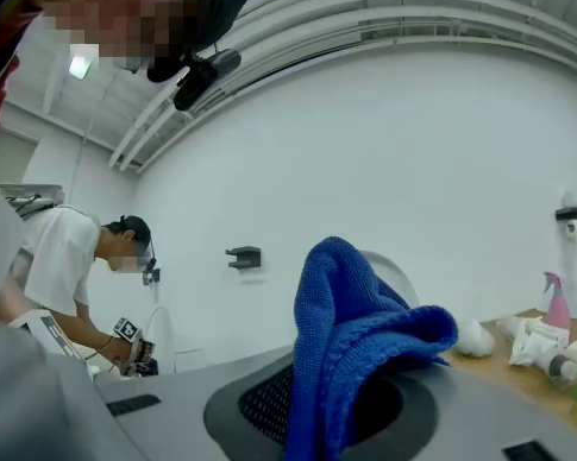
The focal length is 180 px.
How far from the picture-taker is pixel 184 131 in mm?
1960

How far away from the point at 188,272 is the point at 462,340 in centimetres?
161.5

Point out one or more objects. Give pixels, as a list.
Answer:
- blue cloth [356,329]

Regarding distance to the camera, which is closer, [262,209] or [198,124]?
[262,209]

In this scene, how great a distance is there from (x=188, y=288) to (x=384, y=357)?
1.509 meters

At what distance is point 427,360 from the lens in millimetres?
51

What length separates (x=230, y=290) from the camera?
3.463 feet

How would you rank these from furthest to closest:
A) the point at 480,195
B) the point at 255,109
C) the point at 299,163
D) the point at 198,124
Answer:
the point at 198,124 > the point at 255,109 > the point at 299,163 > the point at 480,195

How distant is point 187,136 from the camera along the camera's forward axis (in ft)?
6.726

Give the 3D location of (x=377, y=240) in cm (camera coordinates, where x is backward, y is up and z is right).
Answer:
(-72.6, -3.9, 39.1)

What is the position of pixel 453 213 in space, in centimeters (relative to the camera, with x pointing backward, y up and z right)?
(-59.0, 10.1, 71.5)

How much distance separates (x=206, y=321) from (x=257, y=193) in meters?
0.912

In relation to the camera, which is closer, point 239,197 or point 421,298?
point 421,298

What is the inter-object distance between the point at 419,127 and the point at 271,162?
2.982 ft

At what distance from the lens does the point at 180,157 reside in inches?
77.01

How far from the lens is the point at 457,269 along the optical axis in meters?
0.525

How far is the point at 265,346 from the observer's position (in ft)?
2.764

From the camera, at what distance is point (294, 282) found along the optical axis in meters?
0.861
